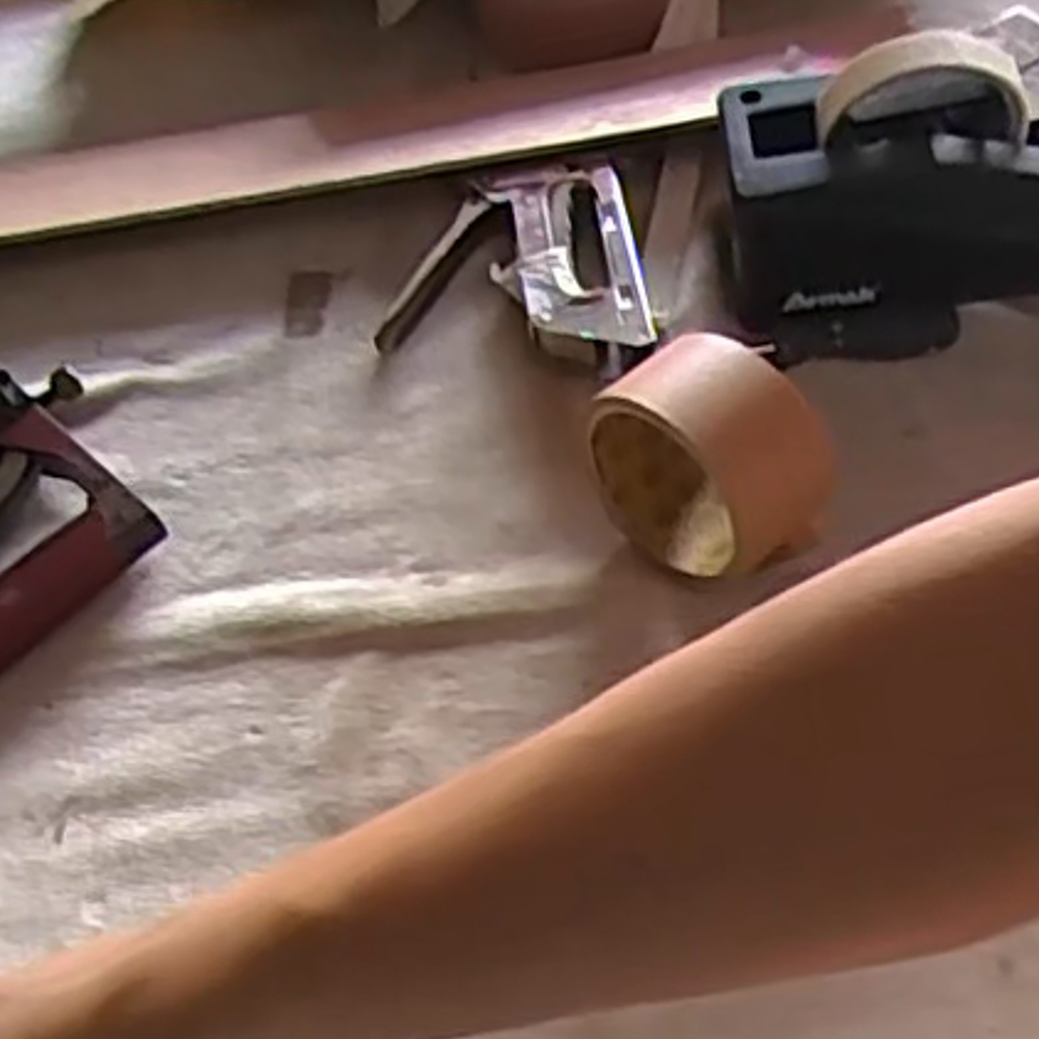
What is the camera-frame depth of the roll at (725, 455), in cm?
56.0
